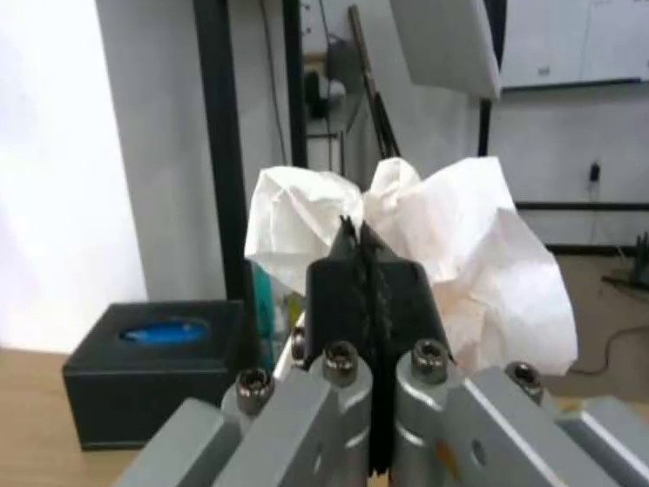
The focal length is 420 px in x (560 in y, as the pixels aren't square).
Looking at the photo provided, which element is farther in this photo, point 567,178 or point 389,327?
point 567,178

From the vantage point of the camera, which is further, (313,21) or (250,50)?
(313,21)

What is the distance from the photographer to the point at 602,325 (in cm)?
221.0

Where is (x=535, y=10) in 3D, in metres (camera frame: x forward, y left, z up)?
(2.218, -1.092, 0.909)

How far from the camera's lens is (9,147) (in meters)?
0.601

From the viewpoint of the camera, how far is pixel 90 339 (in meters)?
0.537

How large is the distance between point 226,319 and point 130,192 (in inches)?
7.71

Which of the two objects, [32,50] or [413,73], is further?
[413,73]

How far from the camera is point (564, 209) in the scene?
259.2 centimetres

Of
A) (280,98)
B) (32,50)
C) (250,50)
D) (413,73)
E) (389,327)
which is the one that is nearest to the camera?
(389,327)

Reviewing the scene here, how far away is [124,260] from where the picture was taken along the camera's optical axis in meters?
0.619

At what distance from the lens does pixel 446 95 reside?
2.639m

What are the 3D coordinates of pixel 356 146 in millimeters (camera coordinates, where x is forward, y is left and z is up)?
(2604, -191, 442)

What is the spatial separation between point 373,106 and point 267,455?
274.6cm

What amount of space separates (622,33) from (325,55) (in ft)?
4.996

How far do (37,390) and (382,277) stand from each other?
68.4 centimetres

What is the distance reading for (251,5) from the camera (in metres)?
1.032

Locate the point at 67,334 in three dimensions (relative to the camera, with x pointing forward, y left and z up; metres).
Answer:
(0.679, 0.418, -0.111)

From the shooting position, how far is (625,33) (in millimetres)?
2161

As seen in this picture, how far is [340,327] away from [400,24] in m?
1.766

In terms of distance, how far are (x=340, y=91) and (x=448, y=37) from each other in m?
0.711

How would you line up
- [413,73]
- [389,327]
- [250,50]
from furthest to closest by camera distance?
1. [413,73]
2. [250,50]
3. [389,327]

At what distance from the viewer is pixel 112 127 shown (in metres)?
0.563
